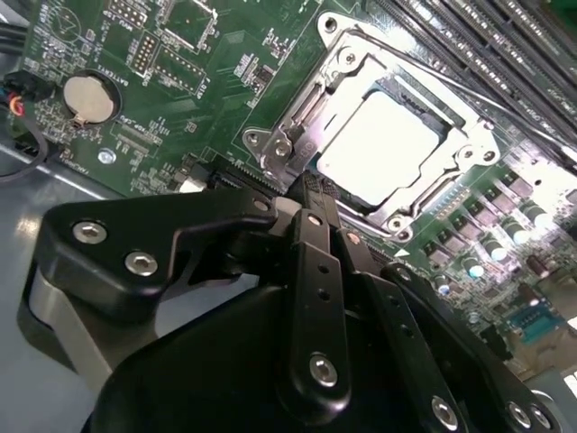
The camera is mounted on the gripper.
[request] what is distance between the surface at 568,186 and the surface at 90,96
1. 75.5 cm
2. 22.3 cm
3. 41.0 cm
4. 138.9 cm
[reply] 2. 22.3 cm
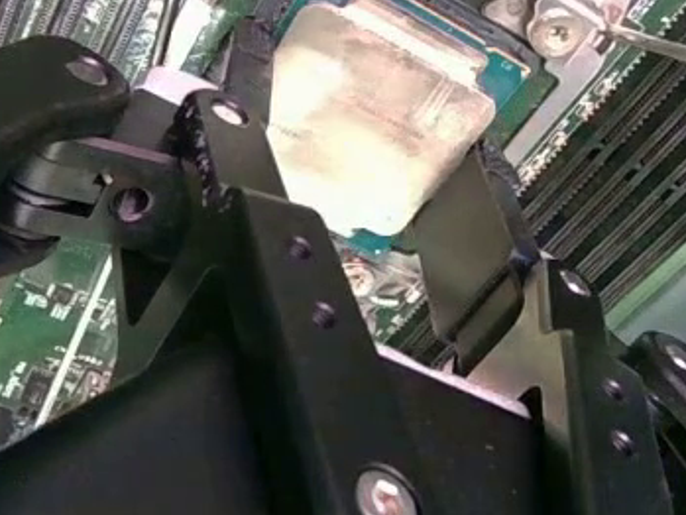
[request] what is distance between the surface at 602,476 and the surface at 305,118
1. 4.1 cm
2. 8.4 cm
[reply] 2. 8.4 cm
